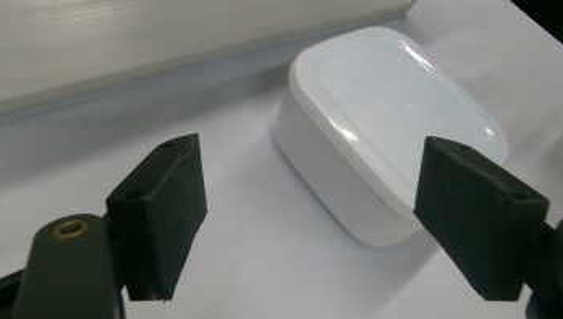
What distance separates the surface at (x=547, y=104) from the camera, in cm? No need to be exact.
39cm
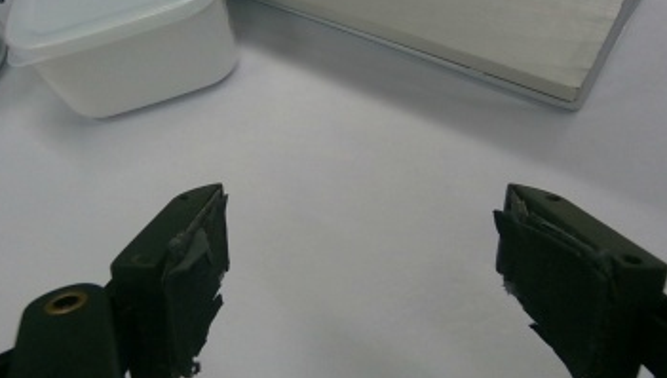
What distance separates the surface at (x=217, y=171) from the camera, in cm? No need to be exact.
23cm
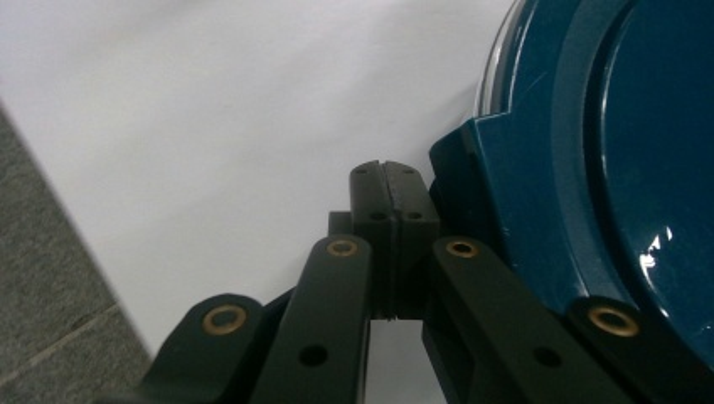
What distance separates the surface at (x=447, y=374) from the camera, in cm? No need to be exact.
7cm
